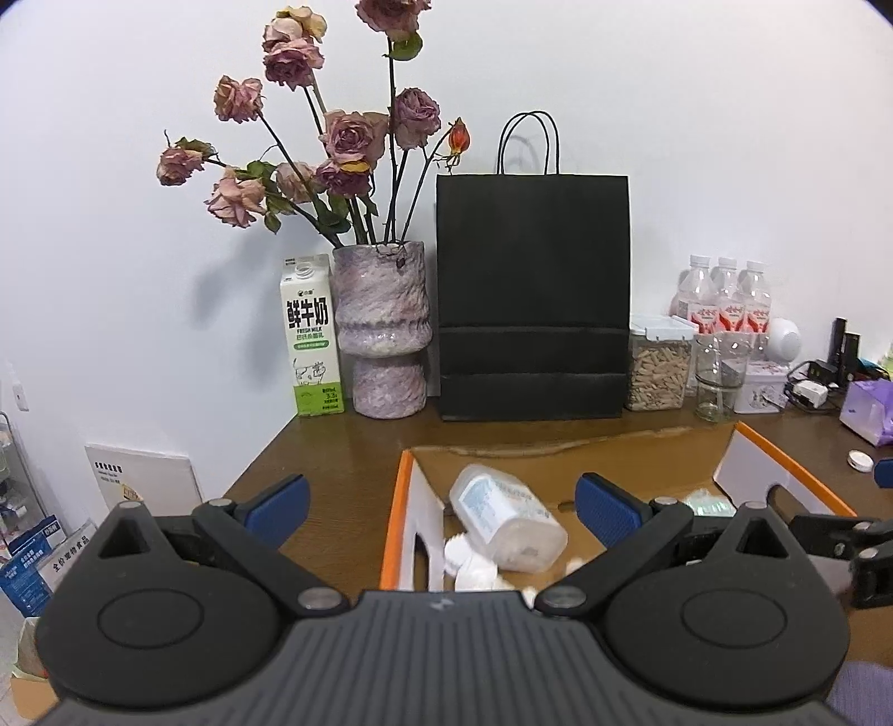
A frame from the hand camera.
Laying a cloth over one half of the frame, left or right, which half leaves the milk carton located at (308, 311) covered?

Left.

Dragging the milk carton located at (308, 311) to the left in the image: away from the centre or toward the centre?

Away from the centre.

